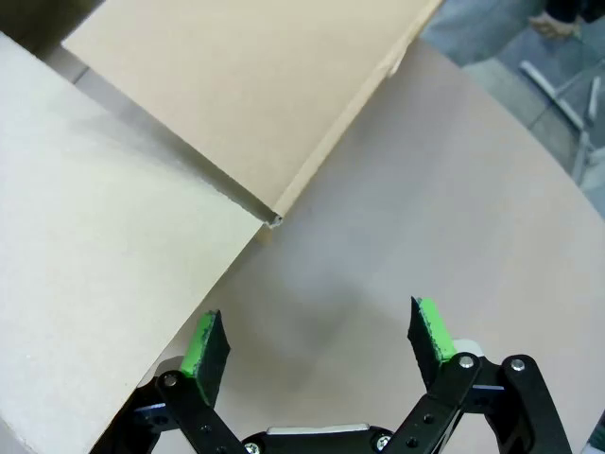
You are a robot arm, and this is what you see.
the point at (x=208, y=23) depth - 5 inches
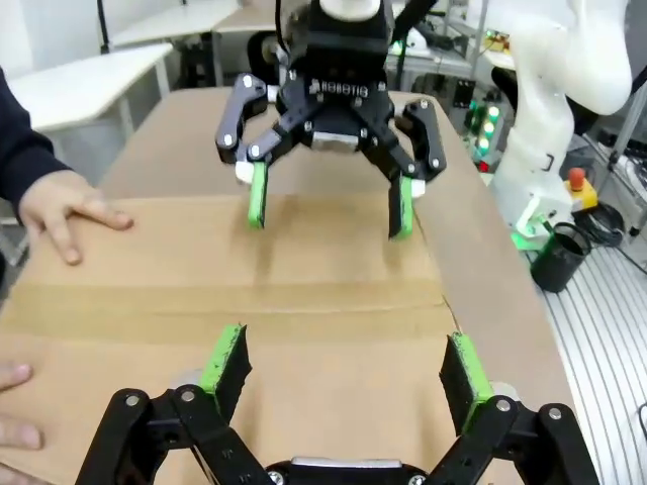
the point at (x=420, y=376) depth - 8 inches
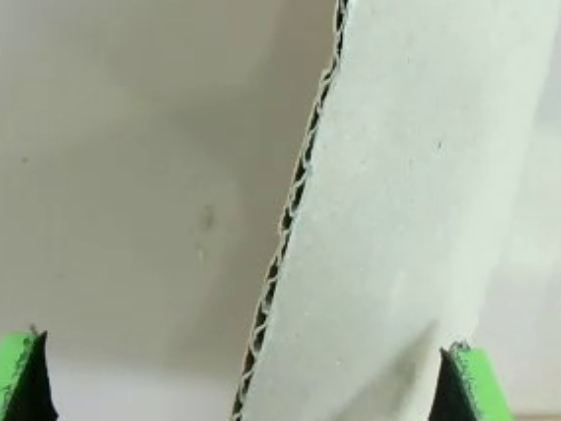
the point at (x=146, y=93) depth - 10 inches
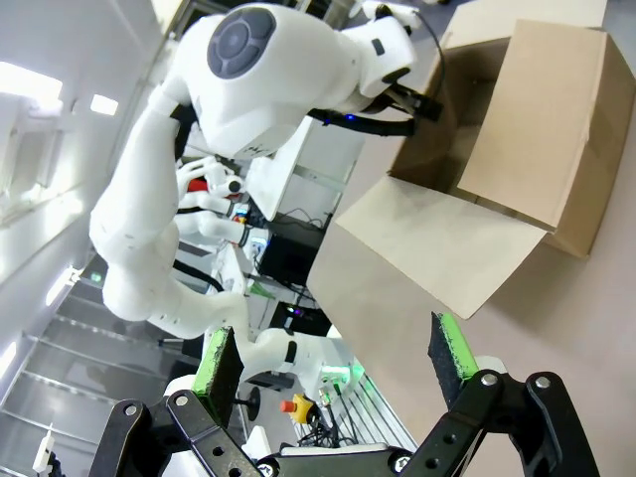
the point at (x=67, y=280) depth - 144 inches
